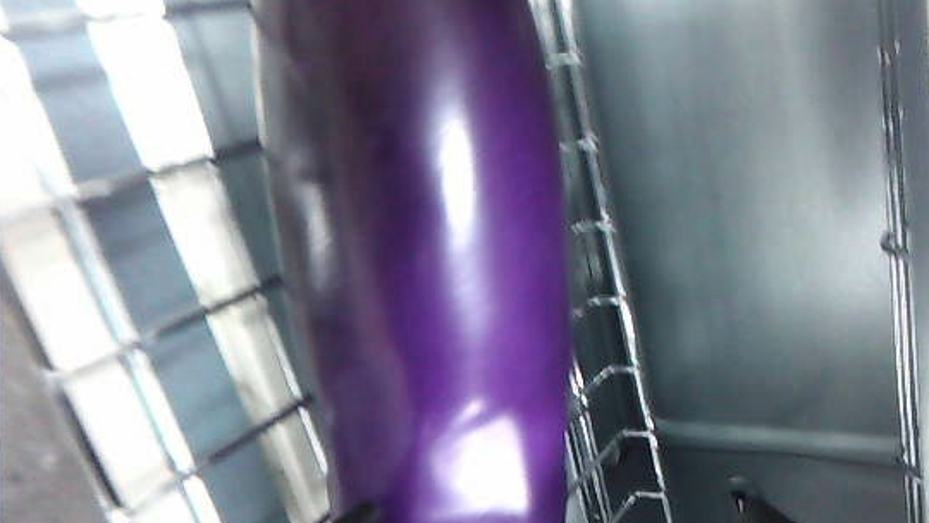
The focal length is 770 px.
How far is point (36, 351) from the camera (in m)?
0.174
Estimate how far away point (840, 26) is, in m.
0.246
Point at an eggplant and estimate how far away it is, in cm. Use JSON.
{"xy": [405, 114], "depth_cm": 10.3}
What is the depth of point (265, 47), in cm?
10.8
